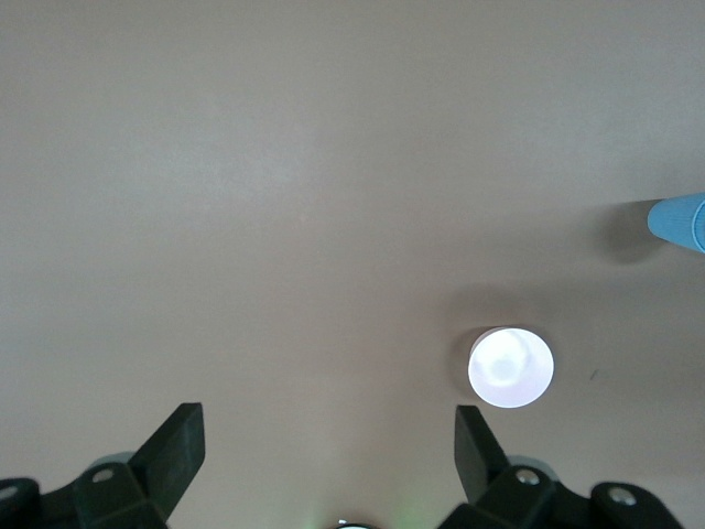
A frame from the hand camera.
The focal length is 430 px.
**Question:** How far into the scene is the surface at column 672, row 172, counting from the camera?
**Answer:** around 22.8 inches

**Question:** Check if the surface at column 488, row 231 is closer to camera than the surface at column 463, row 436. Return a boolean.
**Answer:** false

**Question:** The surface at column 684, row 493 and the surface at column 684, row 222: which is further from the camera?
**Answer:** the surface at column 684, row 493

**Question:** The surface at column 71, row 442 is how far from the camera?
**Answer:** around 27.4 inches

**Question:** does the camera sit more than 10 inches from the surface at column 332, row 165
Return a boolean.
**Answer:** true

